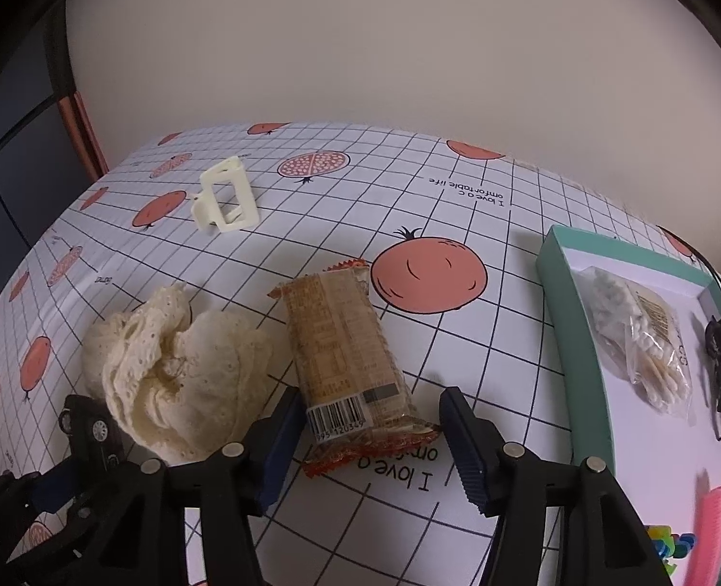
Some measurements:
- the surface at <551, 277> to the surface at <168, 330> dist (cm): 19.8
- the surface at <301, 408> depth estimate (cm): 10.5
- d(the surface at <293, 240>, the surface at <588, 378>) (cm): 18.9
